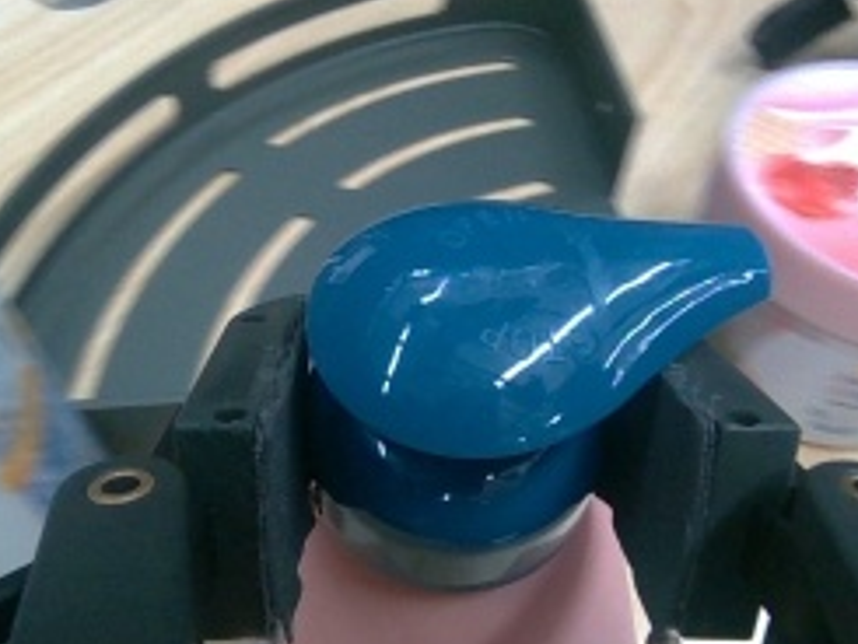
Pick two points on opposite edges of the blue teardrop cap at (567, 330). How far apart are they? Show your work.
Physical size ≈ 4.5 cm
Edge pixels: (309, 330), (709, 330)
Apparent size = 709 - 309 = 400 px
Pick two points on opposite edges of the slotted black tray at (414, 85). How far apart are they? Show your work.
Physical size ≈ 23.7 cm
Edge pixels: (15, 292), (600, 38)
Apparent size = sqrt((600 - 15)^2 + (292 - 38)^2) = 638 px
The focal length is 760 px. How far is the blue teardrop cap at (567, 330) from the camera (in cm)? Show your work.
Depth = focal length * physical size / apparent size = 760 * 4.5 / 400 = 8.6 cm
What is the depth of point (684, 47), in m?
0.356
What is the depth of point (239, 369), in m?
0.086
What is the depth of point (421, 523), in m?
0.087
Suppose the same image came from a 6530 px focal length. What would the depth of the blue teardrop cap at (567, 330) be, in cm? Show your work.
Depth = focal length * physical size / apparent size = 6530 * 4.5 / 400 = 73.5 cm
